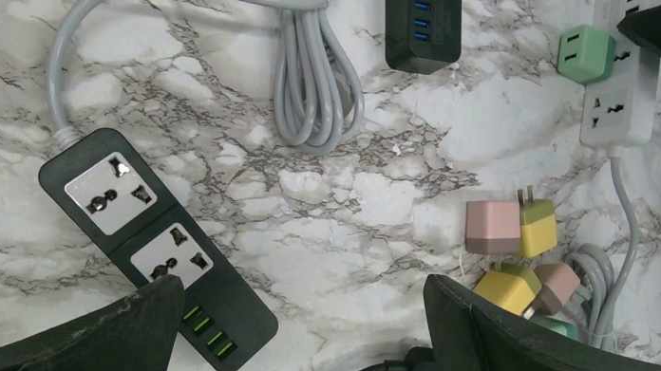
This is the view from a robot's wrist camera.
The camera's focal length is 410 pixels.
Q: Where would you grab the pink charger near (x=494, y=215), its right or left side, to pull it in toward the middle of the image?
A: left
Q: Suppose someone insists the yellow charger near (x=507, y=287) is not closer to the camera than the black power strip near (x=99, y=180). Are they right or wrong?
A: right
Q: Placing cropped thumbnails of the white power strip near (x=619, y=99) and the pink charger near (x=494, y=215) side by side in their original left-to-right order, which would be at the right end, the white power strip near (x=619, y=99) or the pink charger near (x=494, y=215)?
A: the white power strip
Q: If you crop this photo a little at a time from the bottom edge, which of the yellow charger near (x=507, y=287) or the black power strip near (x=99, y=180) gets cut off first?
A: the yellow charger
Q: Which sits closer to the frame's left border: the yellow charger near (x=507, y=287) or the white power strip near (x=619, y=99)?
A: the yellow charger
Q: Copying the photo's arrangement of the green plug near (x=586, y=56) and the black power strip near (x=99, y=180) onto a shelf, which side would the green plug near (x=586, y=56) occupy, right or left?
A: right
